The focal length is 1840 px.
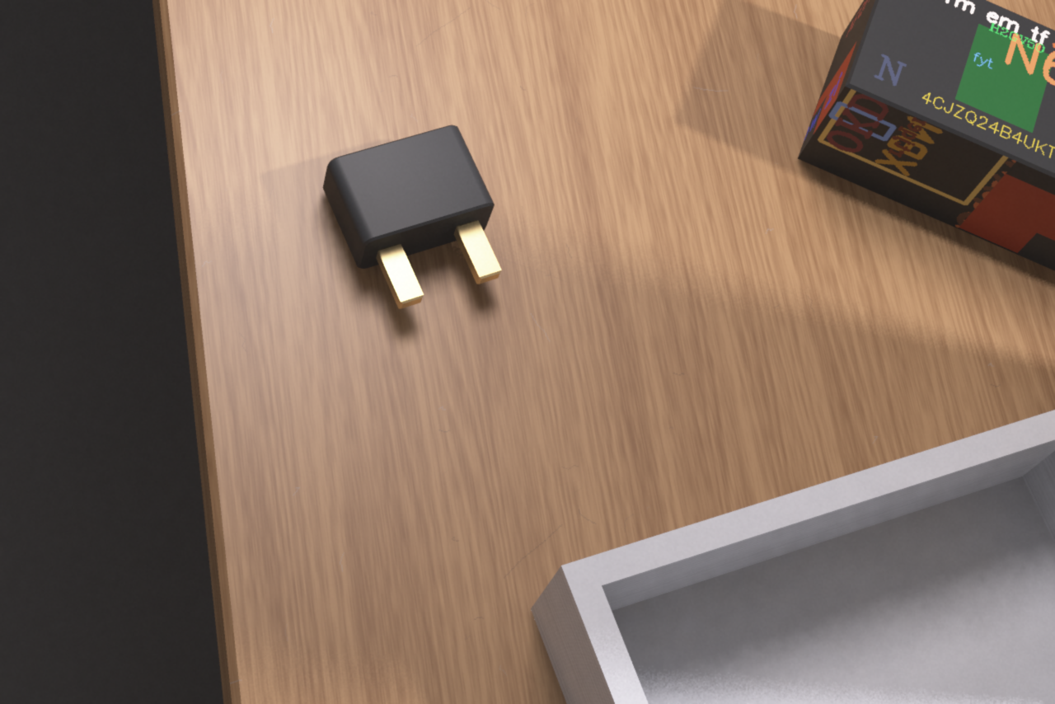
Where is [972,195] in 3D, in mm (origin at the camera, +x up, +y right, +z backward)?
(43, 122, -505)

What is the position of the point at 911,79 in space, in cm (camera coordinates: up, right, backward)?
(7.2, 10.2, -48.9)

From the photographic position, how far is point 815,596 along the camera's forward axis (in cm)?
46.2

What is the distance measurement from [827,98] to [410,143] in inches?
4.69

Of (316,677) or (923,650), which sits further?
(923,650)

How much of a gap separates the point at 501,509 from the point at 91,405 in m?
0.75

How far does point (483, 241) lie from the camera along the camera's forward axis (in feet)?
1.56

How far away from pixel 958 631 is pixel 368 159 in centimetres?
19.2

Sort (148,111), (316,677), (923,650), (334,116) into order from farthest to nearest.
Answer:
(148,111) → (334,116) → (923,650) → (316,677)

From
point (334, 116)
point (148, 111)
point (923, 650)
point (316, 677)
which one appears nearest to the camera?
point (316, 677)

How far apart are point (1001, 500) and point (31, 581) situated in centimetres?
75.6

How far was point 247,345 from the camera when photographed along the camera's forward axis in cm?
46.3

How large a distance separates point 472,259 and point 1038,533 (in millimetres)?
164

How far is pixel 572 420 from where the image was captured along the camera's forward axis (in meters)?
0.47

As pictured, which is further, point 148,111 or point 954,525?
point 148,111

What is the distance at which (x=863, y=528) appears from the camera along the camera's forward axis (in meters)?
0.47

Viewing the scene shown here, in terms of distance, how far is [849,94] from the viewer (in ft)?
1.60

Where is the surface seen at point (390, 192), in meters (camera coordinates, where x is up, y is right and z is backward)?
(0.041, -0.035, -0.470)

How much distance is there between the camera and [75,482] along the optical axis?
113.4 cm

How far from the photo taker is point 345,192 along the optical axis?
0.47 metres

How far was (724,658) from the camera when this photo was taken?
451mm

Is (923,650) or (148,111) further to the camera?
(148,111)

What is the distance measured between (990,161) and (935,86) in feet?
0.08
